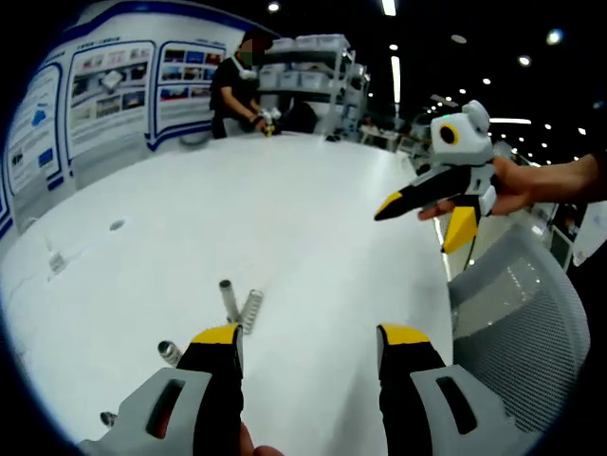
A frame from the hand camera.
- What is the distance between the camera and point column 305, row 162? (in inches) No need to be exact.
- It's roughly 28 in from the lens.
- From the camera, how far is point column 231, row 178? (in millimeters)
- Looks like 519 mm.
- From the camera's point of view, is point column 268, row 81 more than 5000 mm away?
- No
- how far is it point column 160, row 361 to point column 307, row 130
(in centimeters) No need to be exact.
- roughly 240 cm
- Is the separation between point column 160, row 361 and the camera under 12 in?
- Yes
